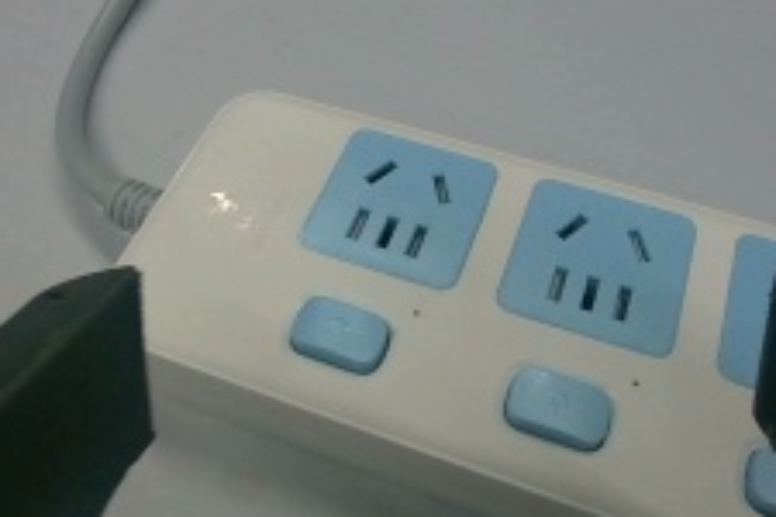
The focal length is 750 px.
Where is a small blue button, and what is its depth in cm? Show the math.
Location: (556, 408)
Opposite edges: (512, 393), (607, 424)
Size in pixels = sqrt((607 - 512)**2 + (424 - 393)**2) = 100 px
Actual size ~ 1.7 cm
Distance = focal length * actual size / size in pixels = 750 * 1.7 / 100 = 12.8 cm
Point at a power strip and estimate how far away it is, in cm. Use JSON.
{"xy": [453, 311], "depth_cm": 14.5}
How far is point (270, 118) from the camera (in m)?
0.174
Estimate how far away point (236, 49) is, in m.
0.227
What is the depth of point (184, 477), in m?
0.158
